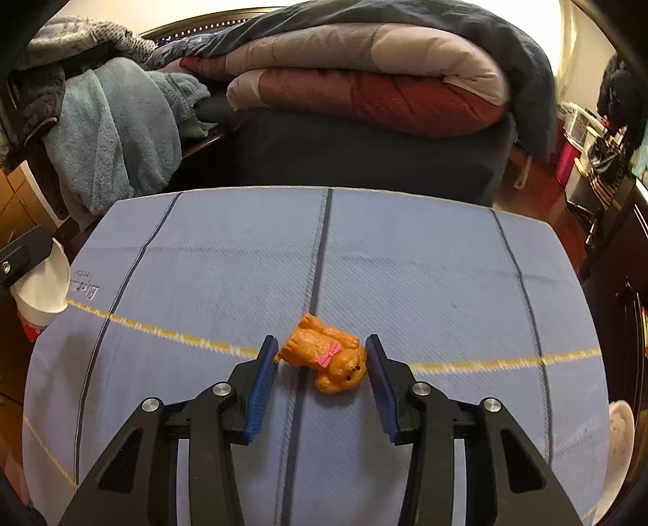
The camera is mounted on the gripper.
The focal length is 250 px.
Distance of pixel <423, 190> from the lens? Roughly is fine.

approximately 311 mm

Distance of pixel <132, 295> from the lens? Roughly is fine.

approximately 159 mm

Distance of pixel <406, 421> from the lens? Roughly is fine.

approximately 60 mm

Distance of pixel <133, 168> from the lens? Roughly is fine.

approximately 336 mm

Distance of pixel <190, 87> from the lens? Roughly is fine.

approximately 367 mm

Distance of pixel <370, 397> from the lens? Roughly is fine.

approximately 117 mm

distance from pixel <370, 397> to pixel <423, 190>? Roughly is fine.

approximately 293 mm

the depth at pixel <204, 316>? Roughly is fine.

approximately 148 mm

